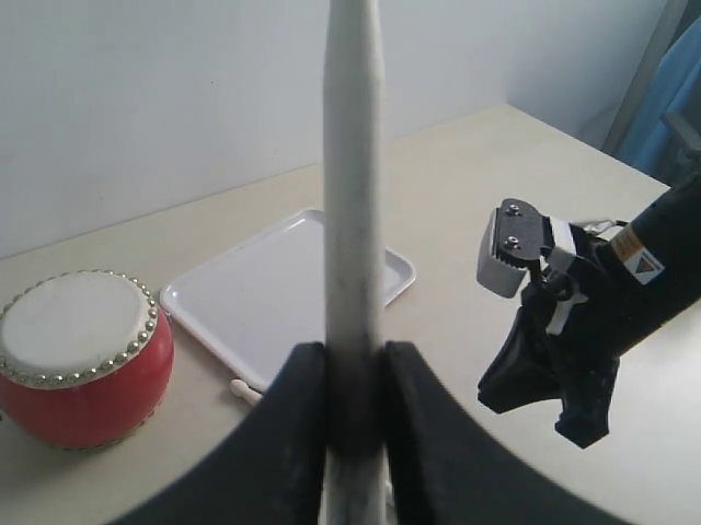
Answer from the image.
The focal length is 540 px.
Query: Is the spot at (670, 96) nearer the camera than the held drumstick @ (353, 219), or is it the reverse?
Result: The held drumstick @ (353, 219), it seems.
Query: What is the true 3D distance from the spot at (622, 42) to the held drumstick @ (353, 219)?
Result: Looks like 139 centimetres.
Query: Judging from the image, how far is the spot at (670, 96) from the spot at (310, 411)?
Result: It comes to 182 centimetres.
